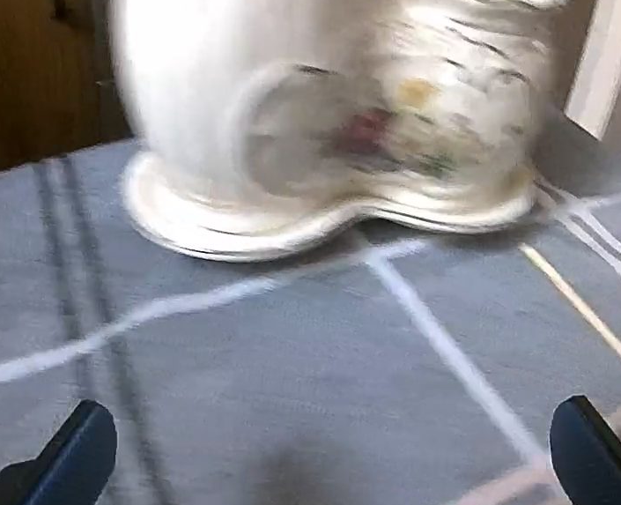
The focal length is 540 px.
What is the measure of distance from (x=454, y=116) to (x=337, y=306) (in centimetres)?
8.5

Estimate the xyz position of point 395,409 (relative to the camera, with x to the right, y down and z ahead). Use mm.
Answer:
(29, 53, 178)

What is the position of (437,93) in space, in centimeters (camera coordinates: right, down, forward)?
(4.4, -5.6, 18.1)

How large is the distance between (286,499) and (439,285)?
0.113m

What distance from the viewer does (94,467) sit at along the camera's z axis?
0.317 feet

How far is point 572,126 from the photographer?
35.2cm

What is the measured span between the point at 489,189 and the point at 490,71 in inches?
2.30

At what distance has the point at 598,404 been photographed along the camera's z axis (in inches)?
7.05

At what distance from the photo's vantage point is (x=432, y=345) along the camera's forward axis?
199 millimetres

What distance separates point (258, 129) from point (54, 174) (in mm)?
149

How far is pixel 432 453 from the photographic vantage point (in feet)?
0.540

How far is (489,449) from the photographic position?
0.546ft

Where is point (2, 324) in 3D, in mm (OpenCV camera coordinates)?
(-123, 28, 190)

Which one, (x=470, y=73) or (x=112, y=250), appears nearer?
(x=470, y=73)

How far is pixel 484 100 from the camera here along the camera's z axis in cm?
18.1

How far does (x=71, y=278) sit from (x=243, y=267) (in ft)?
0.240

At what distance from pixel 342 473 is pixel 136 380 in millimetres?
77

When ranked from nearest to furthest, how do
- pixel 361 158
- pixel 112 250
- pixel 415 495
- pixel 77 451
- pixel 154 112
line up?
pixel 77 451 → pixel 415 495 → pixel 154 112 → pixel 361 158 → pixel 112 250

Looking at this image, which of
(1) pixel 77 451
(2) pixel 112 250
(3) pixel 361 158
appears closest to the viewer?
(1) pixel 77 451

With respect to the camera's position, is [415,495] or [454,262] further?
[454,262]

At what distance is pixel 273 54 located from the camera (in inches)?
6.00

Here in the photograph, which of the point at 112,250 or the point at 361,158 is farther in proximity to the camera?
the point at 112,250

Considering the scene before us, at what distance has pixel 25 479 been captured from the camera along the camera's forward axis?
78 mm
